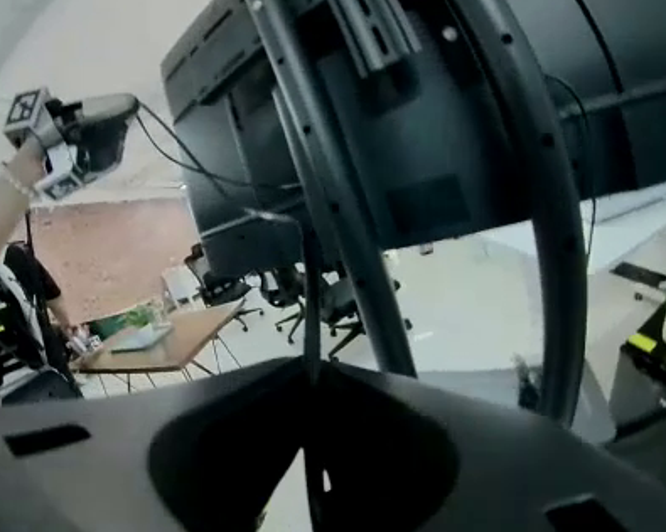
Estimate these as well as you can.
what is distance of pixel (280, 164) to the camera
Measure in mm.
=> About 433 mm.
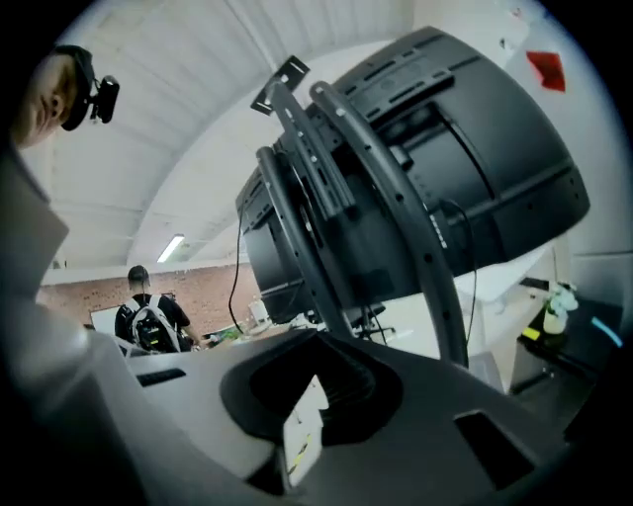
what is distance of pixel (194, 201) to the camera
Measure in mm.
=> About 1972 mm.
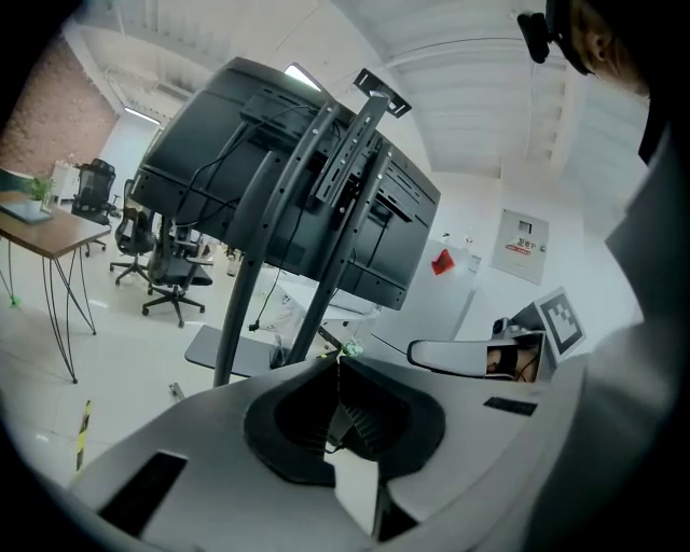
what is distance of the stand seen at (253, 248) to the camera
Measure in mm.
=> About 347 mm.
